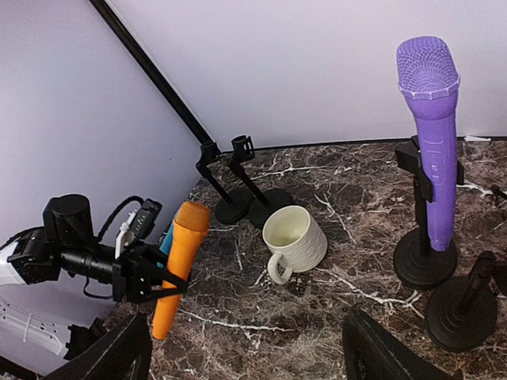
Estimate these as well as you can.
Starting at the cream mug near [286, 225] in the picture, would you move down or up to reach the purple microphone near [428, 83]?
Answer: up
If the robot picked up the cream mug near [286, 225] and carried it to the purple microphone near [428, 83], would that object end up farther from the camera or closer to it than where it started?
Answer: closer
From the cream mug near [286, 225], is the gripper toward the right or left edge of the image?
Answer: left
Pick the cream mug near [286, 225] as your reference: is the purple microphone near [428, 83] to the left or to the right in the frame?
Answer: right
